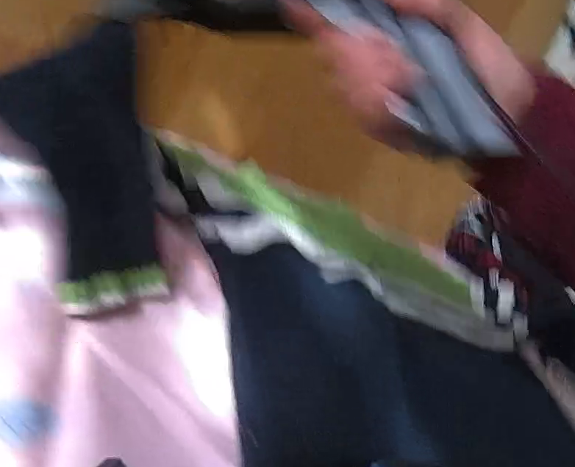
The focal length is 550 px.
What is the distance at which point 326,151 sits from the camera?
0.723 meters

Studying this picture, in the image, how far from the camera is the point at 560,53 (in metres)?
0.759

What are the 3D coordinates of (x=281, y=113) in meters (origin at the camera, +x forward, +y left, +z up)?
(0.683, 0.007, 0.152)

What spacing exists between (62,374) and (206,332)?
9.2 cm

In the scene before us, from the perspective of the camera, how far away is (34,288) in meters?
0.243

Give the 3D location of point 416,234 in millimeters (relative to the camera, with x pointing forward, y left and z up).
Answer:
(812, -193, 1)

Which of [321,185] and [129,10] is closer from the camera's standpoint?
[129,10]

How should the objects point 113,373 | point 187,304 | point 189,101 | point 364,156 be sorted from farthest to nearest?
point 364,156
point 189,101
point 187,304
point 113,373

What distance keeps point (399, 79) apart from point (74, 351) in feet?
0.620

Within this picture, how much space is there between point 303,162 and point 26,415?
578 millimetres

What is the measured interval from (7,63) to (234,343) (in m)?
0.459

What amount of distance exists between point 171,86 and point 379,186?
31.4cm

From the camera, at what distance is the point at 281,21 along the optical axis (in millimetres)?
252

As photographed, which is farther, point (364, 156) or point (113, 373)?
point (364, 156)

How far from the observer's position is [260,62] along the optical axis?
2.118 ft

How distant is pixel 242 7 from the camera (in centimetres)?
24.6

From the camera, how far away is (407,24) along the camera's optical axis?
9.71 inches

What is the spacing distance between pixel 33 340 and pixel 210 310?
0.362 ft

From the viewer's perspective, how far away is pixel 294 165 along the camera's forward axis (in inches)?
28.26

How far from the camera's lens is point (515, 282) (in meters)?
0.690

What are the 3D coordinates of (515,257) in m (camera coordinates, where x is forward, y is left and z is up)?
(0.709, -0.312, -0.023)

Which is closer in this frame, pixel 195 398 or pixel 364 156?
pixel 195 398

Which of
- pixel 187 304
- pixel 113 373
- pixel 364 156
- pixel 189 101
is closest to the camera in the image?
pixel 113 373
